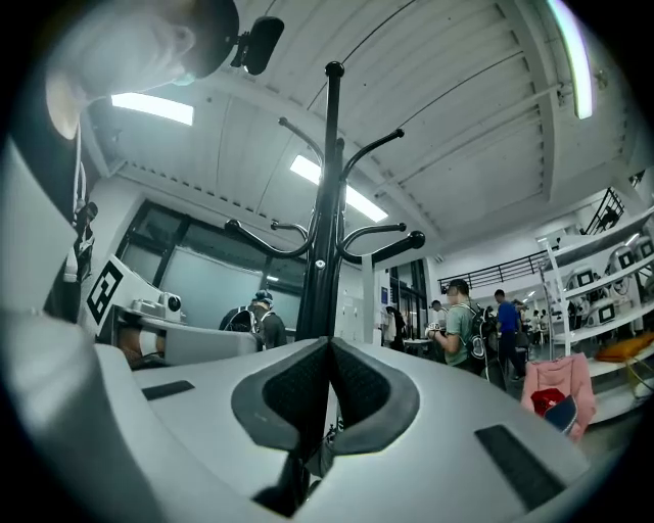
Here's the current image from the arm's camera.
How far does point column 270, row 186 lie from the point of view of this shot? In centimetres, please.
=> 191.4 cm
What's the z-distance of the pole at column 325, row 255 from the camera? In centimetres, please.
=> 19.7 cm
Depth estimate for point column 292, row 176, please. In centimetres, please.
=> 173.7 cm
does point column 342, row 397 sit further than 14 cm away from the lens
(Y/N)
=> N
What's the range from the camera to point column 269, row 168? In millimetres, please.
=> 1638 mm
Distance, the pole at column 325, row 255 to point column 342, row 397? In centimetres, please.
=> 15.2 cm
